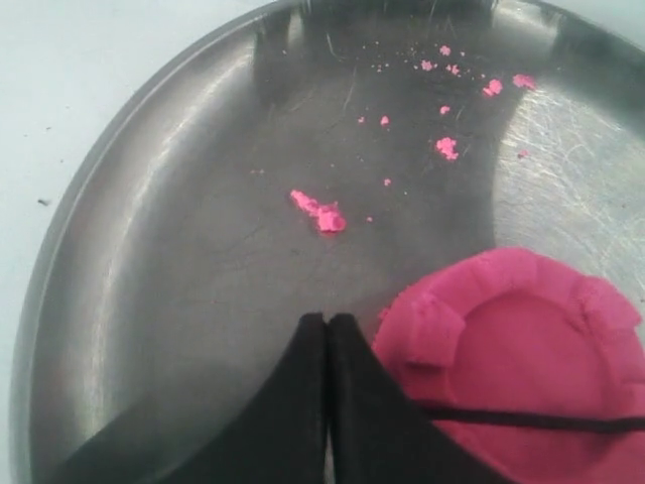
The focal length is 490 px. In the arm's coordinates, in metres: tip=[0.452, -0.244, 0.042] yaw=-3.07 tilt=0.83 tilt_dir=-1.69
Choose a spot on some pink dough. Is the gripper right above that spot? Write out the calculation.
Pink dough: at (507, 330)
Spot straight below the gripper: (312, 365)
Offset right in the image: about 0.038 m
Offset up in the image: about 0.003 m
Image right, in the arm's axes = (cos(yaw), sin(yaw)) = (cos(-3.07), sin(-3.07)) = (-0.997, -0.072)
Image up, in the arm's axes = (-sin(yaw), cos(yaw)) = (0.072, -0.997)
Move = offset right * image right + offset up * image up = 0.038 * (-0.997, -0.072) + 0.003 * (0.072, -0.997) = (-0.038, -0.006) m
New position = tip + move = (0.452, -0.244) + (-0.038, -0.006) = (0.414, -0.250) m
Length of the move = sqrt((-0.038)^2 + (-0.006)^2) = 0.038 m
Lined up (within 0.02 m)? 0.038 >= 0.02, so no
